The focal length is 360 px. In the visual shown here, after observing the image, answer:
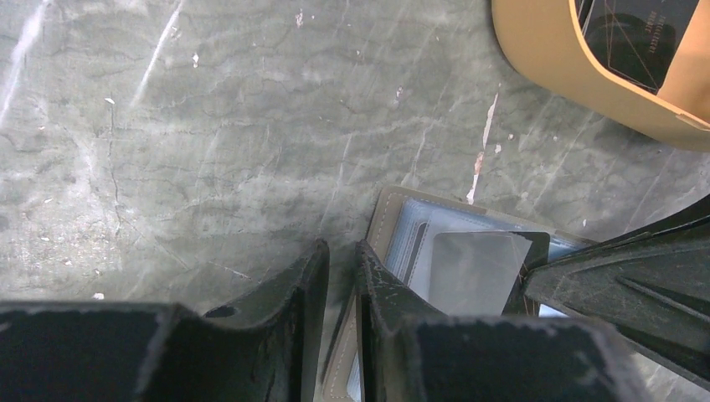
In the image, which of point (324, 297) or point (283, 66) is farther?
point (324, 297)

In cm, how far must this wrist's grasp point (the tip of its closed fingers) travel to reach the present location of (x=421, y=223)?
3.6

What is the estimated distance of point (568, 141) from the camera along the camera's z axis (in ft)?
0.612

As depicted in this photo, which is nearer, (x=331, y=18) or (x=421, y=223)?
(x=331, y=18)

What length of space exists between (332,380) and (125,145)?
0.422 ft

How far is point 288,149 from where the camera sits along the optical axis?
0.138 metres

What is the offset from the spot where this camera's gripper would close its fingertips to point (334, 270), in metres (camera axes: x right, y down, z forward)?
(-0.002, 0.011, 0.006)

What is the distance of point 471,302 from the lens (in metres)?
0.170

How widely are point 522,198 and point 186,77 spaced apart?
0.529 ft

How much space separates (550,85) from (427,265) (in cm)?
9.3

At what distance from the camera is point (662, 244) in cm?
14.0

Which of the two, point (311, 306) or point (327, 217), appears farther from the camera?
point (327, 217)

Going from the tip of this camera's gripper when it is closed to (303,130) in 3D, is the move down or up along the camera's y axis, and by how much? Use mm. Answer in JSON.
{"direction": "up", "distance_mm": 45}

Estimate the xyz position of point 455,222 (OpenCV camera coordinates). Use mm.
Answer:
(45, 8, 158)

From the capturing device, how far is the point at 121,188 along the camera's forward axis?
0.399 ft

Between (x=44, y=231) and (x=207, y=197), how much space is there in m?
0.051

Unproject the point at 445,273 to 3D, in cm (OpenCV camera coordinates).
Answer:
(4.1, 3.1, 16.2)

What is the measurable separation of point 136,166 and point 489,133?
146mm

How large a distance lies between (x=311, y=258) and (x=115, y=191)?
0.070 meters

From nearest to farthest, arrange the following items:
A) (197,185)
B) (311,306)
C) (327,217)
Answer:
1. (311,306)
2. (197,185)
3. (327,217)

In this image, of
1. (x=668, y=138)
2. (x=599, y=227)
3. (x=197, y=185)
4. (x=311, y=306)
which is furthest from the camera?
(x=599, y=227)

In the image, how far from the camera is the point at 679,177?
0.227 m

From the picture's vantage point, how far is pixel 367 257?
0.118 metres

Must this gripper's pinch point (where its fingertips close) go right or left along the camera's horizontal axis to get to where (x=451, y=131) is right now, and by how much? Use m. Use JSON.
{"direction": "right", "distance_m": 0.050}

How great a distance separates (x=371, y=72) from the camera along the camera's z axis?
0.141m

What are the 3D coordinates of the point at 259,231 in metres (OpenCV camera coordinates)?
(-0.037, 0.011, 0.142)

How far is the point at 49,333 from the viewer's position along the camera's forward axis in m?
0.033
